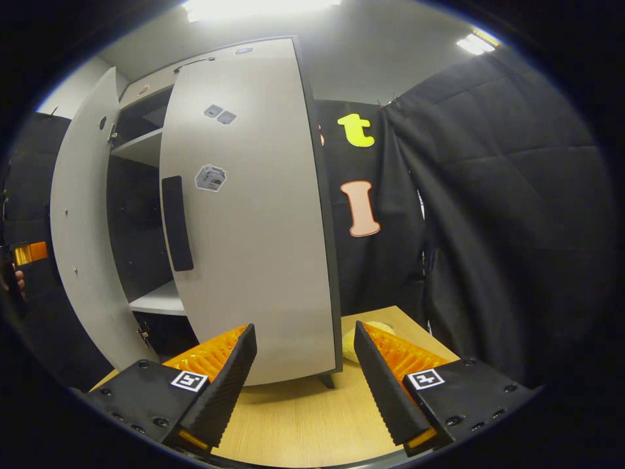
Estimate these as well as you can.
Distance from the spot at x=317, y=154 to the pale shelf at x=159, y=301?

19.1 inches

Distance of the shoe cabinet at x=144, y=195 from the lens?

18.5 inches

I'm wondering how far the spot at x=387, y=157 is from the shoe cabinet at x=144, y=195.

45.1 inches

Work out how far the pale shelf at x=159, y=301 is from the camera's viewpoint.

14.1 inches

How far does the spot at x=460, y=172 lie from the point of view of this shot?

26.2 inches

